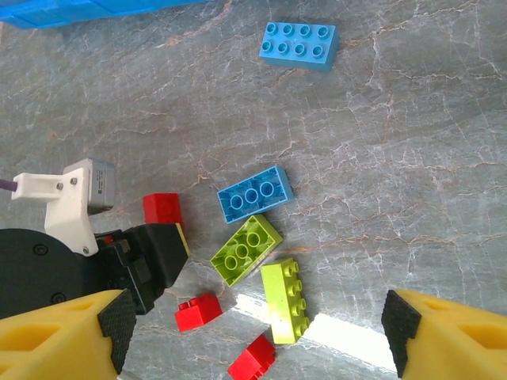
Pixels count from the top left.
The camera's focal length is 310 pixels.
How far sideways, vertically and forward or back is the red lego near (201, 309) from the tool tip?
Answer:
Left: 5.2 centimetres, down: 15.7 centimetres and forward: 14.2 centimetres.
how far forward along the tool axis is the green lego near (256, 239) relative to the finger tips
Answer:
16.6 centimetres.
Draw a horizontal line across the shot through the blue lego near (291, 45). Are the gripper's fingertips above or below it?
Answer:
Below.
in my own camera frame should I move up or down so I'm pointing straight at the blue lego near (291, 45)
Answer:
Up.
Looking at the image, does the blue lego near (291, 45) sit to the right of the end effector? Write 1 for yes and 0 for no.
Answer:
1
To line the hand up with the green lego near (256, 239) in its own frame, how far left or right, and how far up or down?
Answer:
Left: 0.1 centimetres and down: 9.4 centimetres.
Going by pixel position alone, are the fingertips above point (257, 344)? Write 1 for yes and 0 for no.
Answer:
1.
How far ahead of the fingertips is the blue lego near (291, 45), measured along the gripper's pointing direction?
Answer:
22.7 centimetres.
